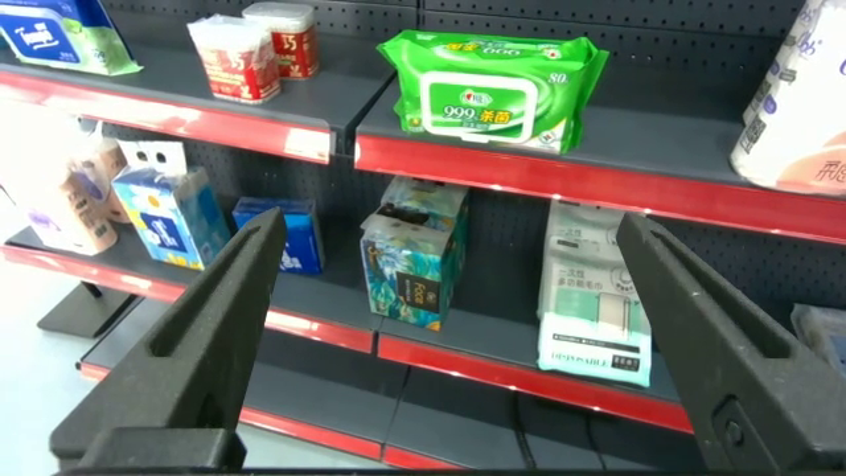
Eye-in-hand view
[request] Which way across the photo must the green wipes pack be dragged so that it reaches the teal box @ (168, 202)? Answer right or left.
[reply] Left.
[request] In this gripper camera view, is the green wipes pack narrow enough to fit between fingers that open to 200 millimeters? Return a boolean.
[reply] True
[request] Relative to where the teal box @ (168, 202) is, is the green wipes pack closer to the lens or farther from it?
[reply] Closer.
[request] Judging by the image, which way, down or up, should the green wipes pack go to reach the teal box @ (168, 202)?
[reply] Down.
